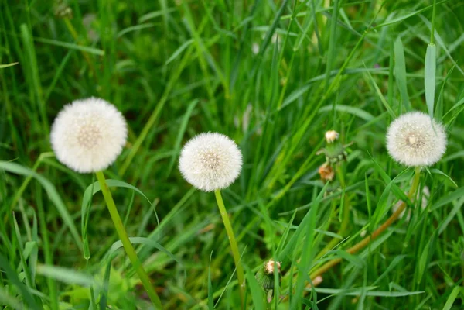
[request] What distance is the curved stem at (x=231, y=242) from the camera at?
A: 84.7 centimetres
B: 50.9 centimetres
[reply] B
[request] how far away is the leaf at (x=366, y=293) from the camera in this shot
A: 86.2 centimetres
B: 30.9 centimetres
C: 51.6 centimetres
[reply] C
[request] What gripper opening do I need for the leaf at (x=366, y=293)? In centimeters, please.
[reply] 0.6 centimetres
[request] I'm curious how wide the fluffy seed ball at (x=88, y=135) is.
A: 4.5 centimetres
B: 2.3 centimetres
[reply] A
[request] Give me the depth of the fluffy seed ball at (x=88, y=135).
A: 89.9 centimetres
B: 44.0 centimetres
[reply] B
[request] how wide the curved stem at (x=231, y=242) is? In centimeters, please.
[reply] 0.4 centimetres
